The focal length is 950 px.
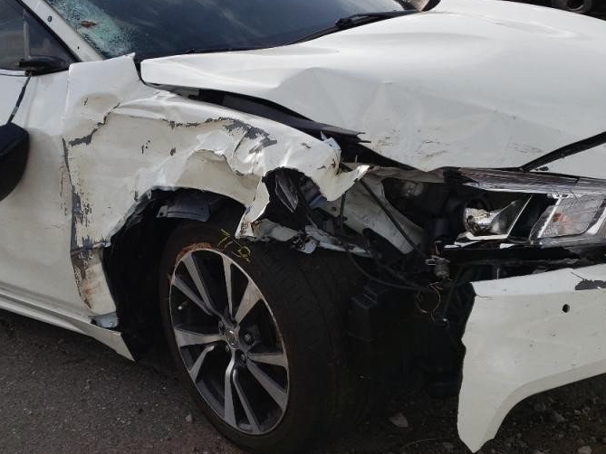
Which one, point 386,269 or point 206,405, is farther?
point 206,405

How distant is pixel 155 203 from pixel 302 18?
1.09 metres

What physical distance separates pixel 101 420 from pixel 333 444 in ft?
2.84

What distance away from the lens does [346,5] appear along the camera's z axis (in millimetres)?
3886

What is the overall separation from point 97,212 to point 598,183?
1516 mm

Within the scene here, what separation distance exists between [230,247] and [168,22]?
1.01 meters

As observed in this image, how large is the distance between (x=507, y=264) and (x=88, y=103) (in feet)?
4.63

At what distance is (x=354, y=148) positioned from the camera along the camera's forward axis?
102 inches

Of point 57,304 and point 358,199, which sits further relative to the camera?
point 57,304

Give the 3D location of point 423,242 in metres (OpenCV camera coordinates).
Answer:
(0.33, 0.04, 2.64)

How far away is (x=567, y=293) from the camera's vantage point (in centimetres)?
236

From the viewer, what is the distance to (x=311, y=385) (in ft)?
8.90

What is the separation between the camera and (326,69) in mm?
2781

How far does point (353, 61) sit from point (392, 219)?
530 millimetres

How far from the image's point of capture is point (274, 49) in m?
3.21

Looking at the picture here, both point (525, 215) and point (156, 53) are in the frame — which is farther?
point (156, 53)

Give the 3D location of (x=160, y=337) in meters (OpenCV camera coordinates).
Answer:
(-0.51, 0.40, 3.40)

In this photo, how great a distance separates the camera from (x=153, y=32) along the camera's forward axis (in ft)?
10.7

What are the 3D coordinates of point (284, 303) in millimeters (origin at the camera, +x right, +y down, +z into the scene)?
(-52, 215, 2667)

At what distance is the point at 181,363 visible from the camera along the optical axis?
317 centimetres

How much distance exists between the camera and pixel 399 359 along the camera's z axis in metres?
2.69
